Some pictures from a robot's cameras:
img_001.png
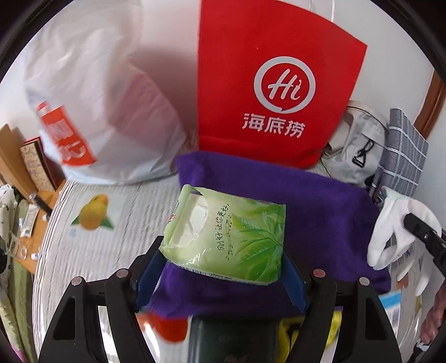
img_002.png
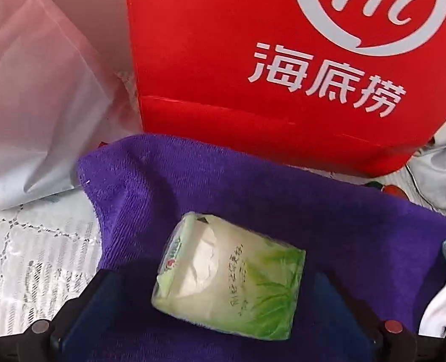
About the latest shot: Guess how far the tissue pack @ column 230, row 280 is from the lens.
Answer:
0.121 metres
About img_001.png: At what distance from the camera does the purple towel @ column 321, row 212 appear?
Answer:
0.247 metres
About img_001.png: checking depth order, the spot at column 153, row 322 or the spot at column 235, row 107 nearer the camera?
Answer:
the spot at column 153, row 322
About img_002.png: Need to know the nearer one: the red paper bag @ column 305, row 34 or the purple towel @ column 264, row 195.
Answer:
the red paper bag
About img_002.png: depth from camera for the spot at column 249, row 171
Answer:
0.154 metres
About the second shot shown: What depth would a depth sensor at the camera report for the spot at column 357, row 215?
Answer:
0.163 metres
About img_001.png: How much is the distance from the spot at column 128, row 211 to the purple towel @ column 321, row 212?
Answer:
0.301 metres
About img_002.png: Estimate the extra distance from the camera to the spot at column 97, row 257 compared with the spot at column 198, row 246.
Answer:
0.022 metres
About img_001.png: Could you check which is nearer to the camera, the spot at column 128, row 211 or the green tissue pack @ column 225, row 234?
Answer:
the green tissue pack @ column 225, row 234
